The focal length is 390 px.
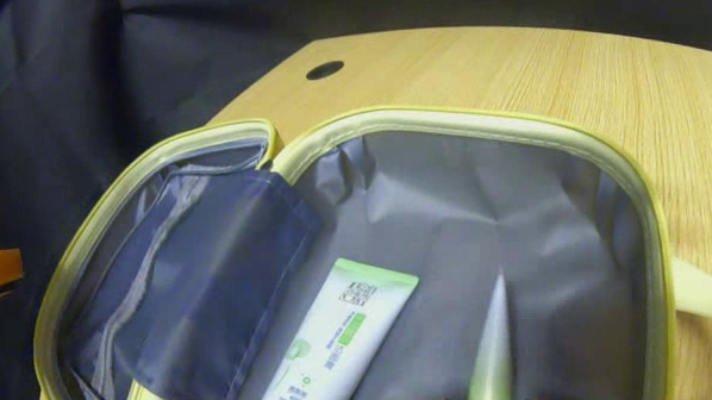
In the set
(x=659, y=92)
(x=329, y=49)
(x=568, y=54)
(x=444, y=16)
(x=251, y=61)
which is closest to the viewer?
(x=659, y=92)

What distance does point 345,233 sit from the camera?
10.22 inches

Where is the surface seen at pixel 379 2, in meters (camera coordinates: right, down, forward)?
(0.009, -0.366, 0.570)

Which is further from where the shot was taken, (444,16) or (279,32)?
(279,32)

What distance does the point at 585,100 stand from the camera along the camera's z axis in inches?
12.49

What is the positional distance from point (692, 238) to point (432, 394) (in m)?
0.184

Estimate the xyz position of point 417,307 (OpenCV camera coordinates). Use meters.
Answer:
(0.032, 0.066, 0.205)

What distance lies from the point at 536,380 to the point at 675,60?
0.438m

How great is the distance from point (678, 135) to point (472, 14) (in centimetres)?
40.3

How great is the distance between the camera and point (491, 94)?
0.382m

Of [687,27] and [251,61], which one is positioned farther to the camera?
[251,61]

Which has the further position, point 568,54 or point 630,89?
point 568,54

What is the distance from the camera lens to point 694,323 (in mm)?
140

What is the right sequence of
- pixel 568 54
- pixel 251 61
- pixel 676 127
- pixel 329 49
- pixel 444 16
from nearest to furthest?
pixel 676 127, pixel 568 54, pixel 444 16, pixel 329 49, pixel 251 61

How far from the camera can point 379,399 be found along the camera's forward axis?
174 millimetres

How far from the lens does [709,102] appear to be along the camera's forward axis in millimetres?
247

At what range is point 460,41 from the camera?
0.523m

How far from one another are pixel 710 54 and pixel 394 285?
497mm

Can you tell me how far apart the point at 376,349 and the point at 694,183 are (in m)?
0.242

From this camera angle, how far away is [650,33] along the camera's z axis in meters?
0.380

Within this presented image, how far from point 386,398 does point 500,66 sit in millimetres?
417

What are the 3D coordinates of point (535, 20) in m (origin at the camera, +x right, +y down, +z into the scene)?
(0.229, -0.311, 0.479)

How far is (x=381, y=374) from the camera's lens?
18.4cm
